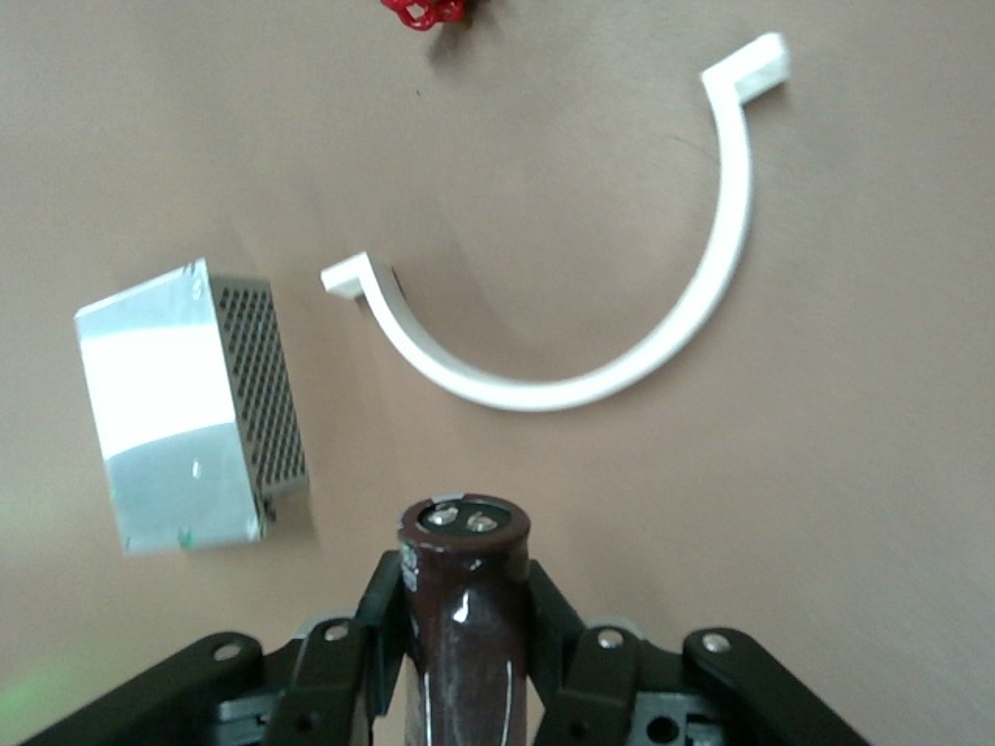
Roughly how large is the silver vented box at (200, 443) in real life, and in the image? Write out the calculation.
Actual span ≈ 13.0 cm
Edge pixels: (166, 274), (220, 543)
Span in pixels = √((220 - 166)² + (543 - 274)²) = 274 px
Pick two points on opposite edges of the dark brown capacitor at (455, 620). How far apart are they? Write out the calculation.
Actual span ≈ 2.5 cm
Edge pixels: (411, 620), (526, 620)
Span in pixels = 526 - 411 = 115 px
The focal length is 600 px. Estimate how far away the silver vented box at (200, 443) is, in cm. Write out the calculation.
Depth = focal length × actual span / span in pixels = 600 × 13.0 / 274 = 28.5 cm
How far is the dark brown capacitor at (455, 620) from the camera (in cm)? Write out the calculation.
Depth = focal length × actual span / span in pixels = 600 × 2.5 / 115 = 13.0 cm
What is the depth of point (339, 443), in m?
0.300
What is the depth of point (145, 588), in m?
0.362
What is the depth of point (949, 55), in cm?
19.5
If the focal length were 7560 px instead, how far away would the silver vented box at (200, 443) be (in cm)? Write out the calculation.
Depth = focal length × actual span / span in pixels = 7560 × 13.0 / 274 = 358.7 cm
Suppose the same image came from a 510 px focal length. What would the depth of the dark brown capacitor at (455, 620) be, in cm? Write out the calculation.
Depth = focal length × actual span / span in pixels = 510 × 2.5 / 115 = 11.1 cm
